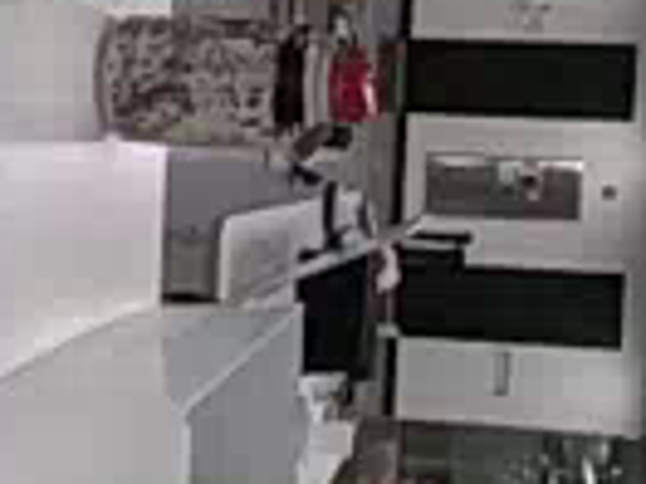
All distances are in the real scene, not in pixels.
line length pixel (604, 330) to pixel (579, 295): 35 cm
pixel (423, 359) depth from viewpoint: 915 cm
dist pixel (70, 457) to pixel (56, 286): 11 cm
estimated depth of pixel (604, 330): 884 cm
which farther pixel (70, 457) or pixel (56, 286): pixel (56, 286)
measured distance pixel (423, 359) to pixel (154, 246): 864 cm
